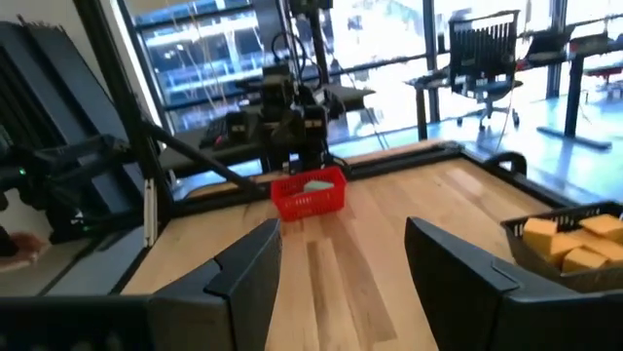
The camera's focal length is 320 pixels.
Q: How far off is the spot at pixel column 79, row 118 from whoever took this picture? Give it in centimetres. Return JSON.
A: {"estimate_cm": 249.5}
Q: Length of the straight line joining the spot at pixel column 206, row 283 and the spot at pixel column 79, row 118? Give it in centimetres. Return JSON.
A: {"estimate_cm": 311.6}
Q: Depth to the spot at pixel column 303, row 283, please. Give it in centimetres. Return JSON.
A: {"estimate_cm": 46.2}
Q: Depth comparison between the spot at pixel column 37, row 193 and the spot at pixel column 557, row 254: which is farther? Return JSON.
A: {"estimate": "spot at pixel column 37, row 193"}
